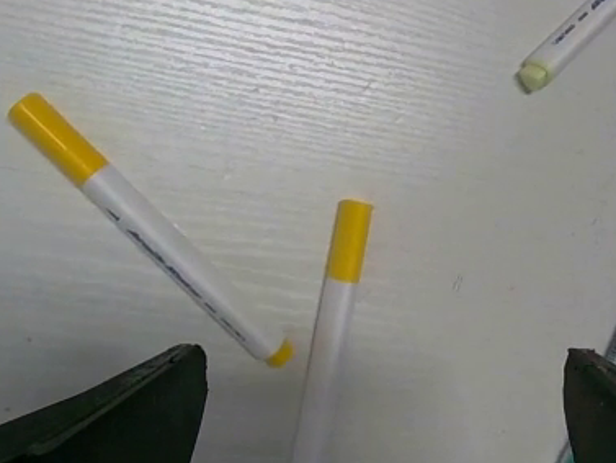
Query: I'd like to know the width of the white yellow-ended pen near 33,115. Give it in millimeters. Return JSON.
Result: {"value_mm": 14}
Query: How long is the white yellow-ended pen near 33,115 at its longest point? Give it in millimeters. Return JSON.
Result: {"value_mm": 124}
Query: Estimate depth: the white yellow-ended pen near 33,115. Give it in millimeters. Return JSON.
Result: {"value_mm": 202}
